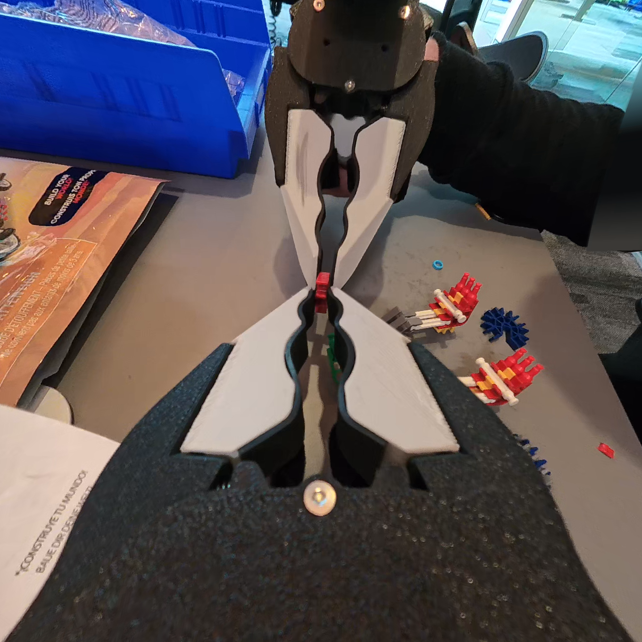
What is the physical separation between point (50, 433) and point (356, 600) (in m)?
0.097

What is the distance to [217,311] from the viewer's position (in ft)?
0.688

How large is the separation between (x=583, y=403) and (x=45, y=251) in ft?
1.316

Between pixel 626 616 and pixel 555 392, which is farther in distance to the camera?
pixel 555 392

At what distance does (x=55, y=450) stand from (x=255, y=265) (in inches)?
6.90

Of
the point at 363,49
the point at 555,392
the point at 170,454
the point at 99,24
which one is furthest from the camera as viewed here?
the point at 99,24

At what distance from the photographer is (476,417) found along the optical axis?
70 mm

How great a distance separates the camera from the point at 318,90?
6.00 inches

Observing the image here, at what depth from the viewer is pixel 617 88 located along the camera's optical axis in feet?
8.991

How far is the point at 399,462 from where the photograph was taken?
6.2 centimetres

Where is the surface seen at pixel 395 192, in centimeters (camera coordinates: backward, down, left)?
(-15.4, -7.1, -4.2)

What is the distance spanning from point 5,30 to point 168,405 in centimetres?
29.1

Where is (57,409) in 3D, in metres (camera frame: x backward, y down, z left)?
(-0.162, 0.050, 0.149)

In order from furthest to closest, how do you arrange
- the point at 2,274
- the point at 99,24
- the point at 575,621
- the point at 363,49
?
the point at 99,24 → the point at 2,274 → the point at 363,49 → the point at 575,621

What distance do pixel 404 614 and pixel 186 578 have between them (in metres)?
0.032

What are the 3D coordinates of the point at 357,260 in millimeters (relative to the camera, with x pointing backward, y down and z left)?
(-165, -36, -22)

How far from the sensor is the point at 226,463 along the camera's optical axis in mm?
62

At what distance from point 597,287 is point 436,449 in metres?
1.870

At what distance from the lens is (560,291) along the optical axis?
266 mm

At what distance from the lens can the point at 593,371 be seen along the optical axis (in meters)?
0.226

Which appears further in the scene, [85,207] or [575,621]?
[85,207]

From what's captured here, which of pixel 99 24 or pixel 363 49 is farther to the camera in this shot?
pixel 99 24

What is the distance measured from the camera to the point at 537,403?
20.5 centimetres
